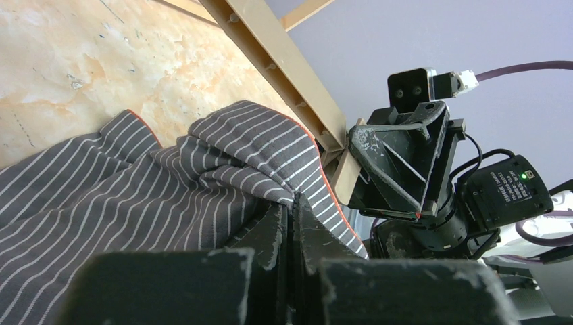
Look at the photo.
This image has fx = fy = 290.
(1) For this image, determine the depth of pixel <109, 240>.
(A) 7.3 cm (B) 15.9 cm
Solution: B
(2) pixel <496, 28> or pixel <258, 16> nearer to camera
(A) pixel <496, 28> (B) pixel <258, 16>
Solution: B
(3) Does the camera see pixel <185, 105> from a shorter distance than pixel <542, 51>?
(A) No (B) Yes
Solution: B
(4) Depth to pixel <467, 58>, please.
(A) 197.7 cm (B) 57.8 cm (C) 106.9 cm
Solution: B
(5) Distance of pixel <397, 109> from camera < 18 cm?
(A) Yes (B) No
Solution: B
(6) How far is it from pixel <185, 105> over to pixel <496, 28>?
(A) 33.0 cm (B) 59.3 cm
Solution: B
